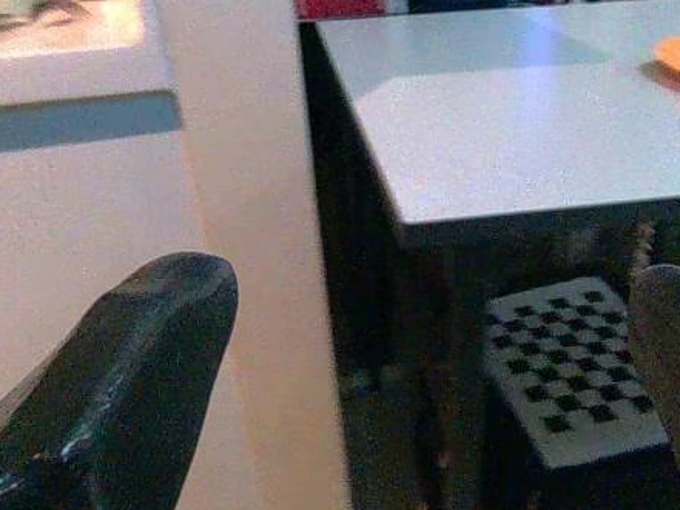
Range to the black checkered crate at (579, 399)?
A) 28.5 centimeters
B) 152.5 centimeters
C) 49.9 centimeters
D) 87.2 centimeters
D) 87.2 centimeters
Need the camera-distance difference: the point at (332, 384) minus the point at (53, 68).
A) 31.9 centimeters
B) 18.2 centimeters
B) 18.2 centimeters
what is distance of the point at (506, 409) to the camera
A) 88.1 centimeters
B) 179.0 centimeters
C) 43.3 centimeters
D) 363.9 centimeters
A) 88.1 centimeters
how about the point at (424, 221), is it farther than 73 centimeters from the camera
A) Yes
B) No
B) No
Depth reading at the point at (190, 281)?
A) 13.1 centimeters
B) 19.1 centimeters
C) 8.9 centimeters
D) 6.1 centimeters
C) 8.9 centimeters
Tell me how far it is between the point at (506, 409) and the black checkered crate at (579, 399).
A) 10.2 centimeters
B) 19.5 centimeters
A) 10.2 centimeters
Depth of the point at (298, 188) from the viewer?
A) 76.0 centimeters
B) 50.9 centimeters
B) 50.9 centimeters
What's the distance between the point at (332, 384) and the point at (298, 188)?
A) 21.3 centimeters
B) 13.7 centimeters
A) 21.3 centimeters
